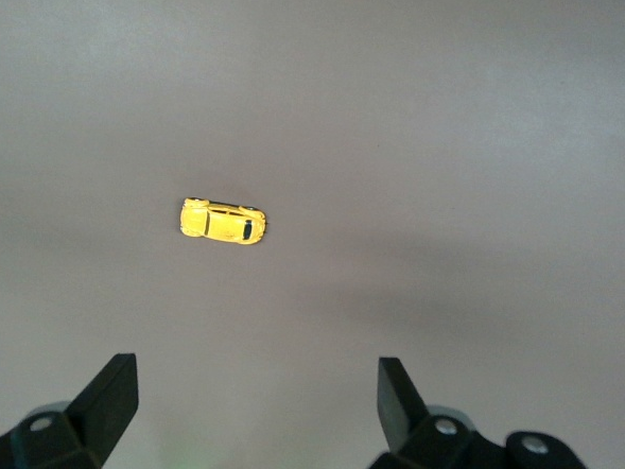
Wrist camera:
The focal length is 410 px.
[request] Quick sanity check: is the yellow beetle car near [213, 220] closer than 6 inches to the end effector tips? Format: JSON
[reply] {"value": false}
